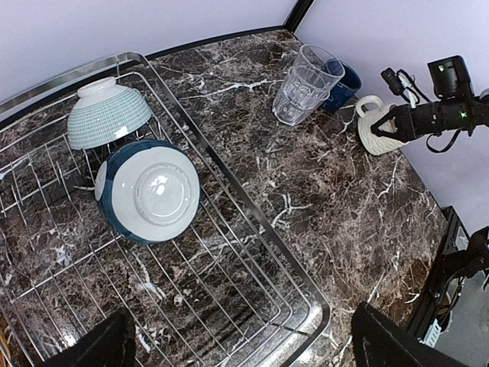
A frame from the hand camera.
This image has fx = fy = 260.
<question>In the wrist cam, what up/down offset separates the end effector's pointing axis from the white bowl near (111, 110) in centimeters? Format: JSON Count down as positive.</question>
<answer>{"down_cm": -5.8}</answer>
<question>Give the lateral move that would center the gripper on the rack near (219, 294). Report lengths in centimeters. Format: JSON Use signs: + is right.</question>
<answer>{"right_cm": -2.7}</answer>
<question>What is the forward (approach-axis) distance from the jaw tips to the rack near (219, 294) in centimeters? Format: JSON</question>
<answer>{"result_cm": 17.1}</answer>
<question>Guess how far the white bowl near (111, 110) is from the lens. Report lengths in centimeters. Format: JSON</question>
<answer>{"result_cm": 24.8}</answer>
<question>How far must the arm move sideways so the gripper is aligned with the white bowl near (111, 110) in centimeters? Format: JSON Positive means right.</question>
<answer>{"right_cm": -13.8}</answer>
